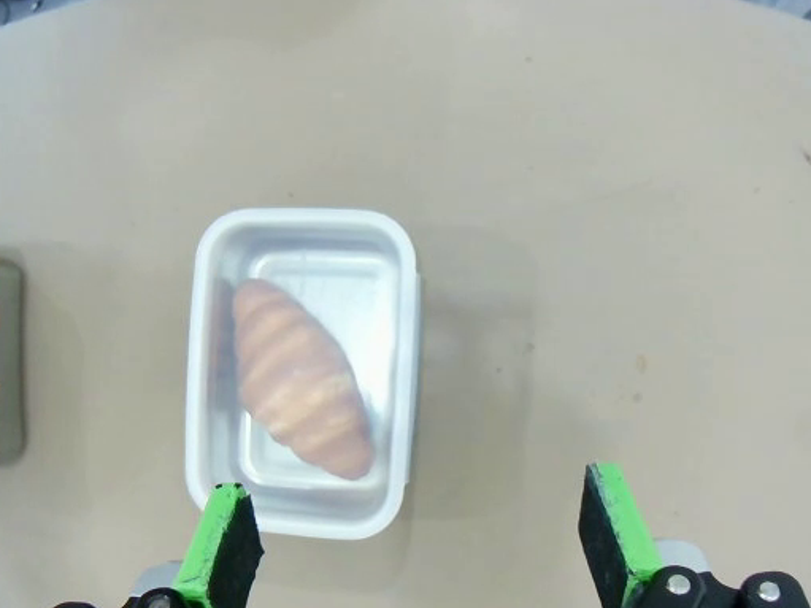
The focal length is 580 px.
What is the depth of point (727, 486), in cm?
37.6
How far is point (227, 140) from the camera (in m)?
0.390
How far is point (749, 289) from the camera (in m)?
0.374
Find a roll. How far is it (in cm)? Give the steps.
Location: (300, 378)
Edges: (233, 313), (370, 463)
Apparent size = sqrt((370 - 233)^2 + (463 - 313)^2) = 203 px
True size ≈ 13.2 cm
Distance = focal length * true size / apparent size = 580 * 13.2 / 203 = 37.7 cm
